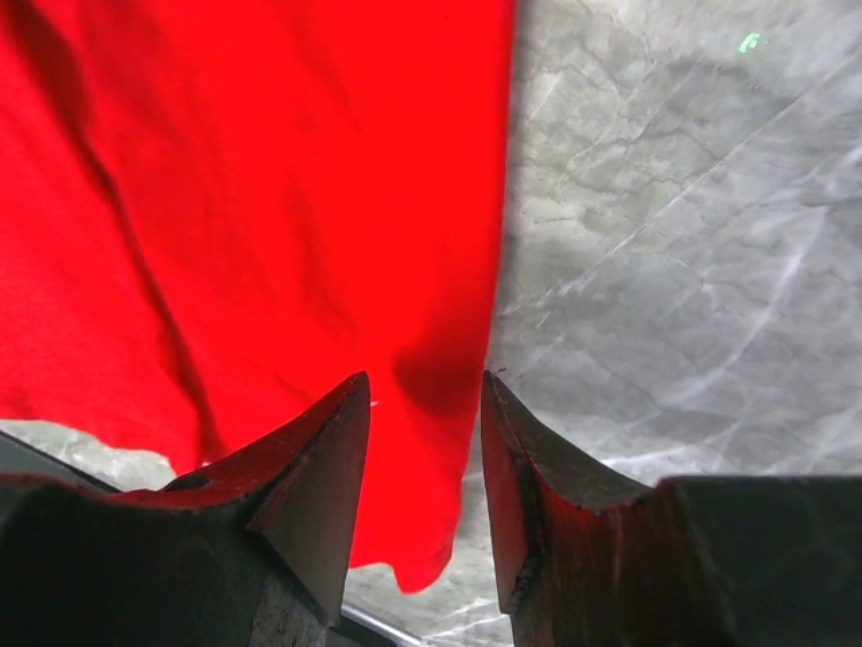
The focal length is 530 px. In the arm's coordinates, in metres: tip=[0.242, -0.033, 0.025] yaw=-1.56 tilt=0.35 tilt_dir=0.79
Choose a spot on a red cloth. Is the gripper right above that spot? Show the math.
Red cloth: at (252, 188)
Spot straight below the gripper: (432, 363)
Error right in the image ~ -0.049 m
Error up in the image ~ 0.049 m
Image right, in the arm's axes = (cos(yaw), sin(yaw)) = (cos(-1.56), sin(-1.56)) = (0.011, -1.000)
Image up, in the arm's axes = (-sin(yaw), cos(yaw)) = (1.000, 0.011)
Move = error right * image right + error up * image up = -0.049 * (0.011, -1.000) + 0.049 * (1.000, 0.011) = (0.048, 0.050) m
Target = tip + move = (0.242, -0.033) + (0.048, 0.050) = (0.290, 0.017) m
Length of the move = sqrt(0.048**2 + 0.050**2) = 0.069 m
Lined up (within 0.02 m)? 0.069 >= 0.02, so no
